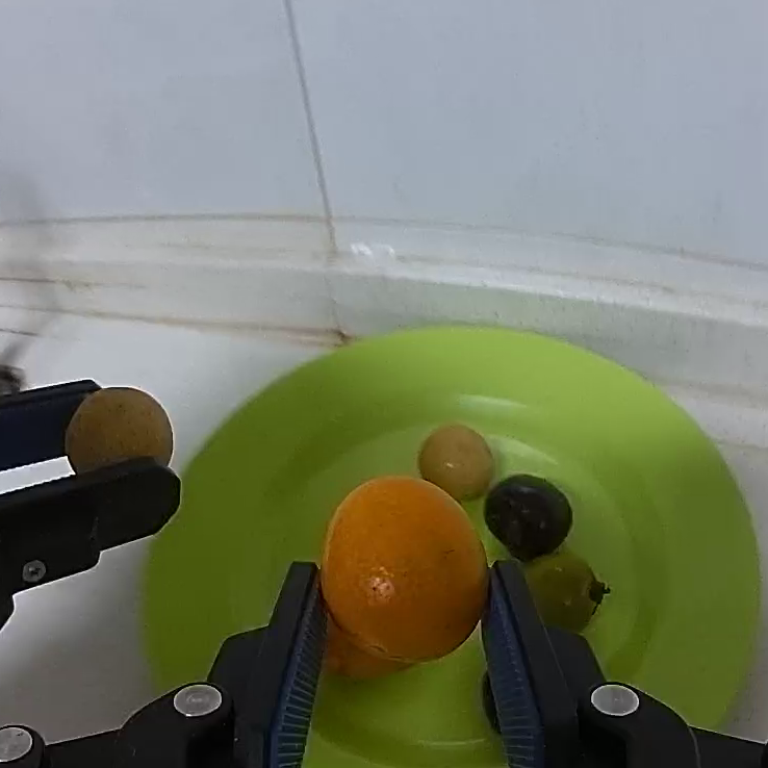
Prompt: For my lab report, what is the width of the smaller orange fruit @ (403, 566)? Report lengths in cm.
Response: 3.0cm, roughly.

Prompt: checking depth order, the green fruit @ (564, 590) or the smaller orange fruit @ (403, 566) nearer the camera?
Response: Should be the smaller orange fruit.

